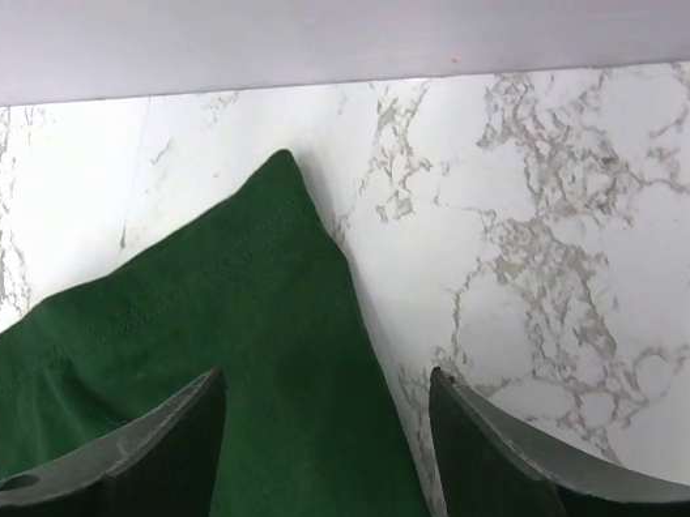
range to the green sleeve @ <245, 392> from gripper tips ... 4.2 centimeters.
